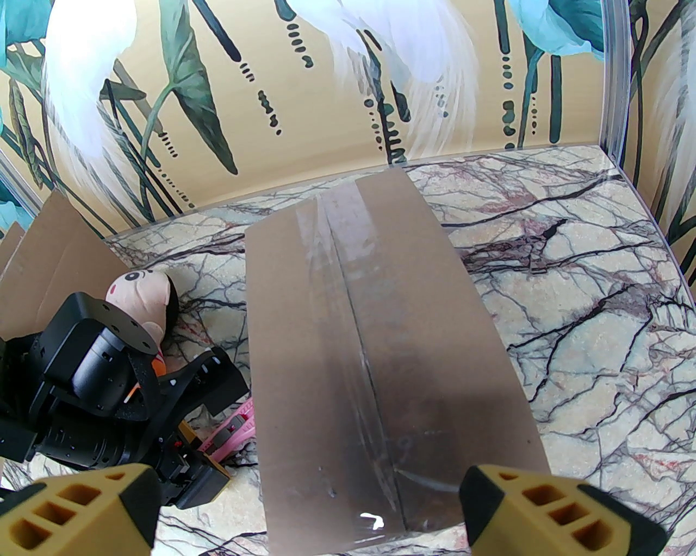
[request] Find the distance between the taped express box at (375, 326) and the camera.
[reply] Somewhere near 7.5 inches.
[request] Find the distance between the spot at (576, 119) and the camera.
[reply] Somewhere near 16.7 inches.
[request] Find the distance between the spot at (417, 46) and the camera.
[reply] Somewhere near 15.7 inches.
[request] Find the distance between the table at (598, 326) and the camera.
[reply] Somewhere near 11.0 inches.
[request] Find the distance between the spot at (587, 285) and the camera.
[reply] Somewhere near 12.2 inches.
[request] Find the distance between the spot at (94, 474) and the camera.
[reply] Somewhere near 2.8 inches.
